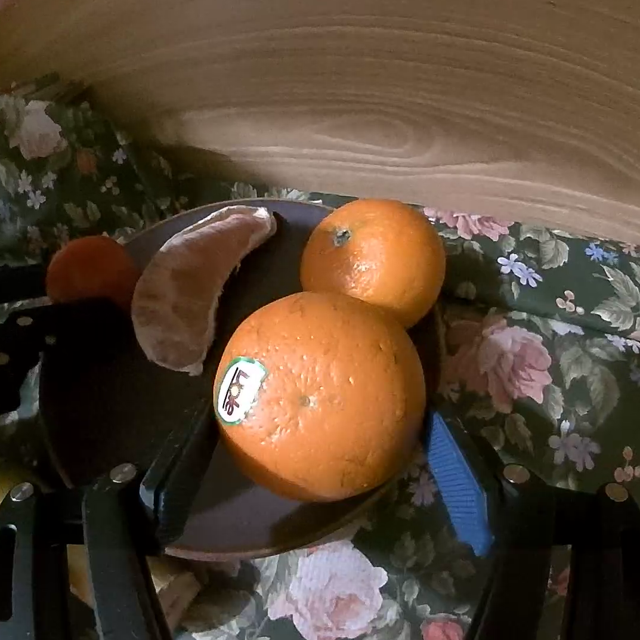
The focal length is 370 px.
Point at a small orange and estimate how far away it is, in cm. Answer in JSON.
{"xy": [373, 258], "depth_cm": 13.1}
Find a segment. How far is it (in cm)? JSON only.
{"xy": [190, 297], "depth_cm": 16.8}
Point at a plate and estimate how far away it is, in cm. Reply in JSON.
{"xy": [303, 541], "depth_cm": 10.3}
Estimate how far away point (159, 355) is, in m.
0.156
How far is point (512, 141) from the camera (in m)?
0.184
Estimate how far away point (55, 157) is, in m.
0.195
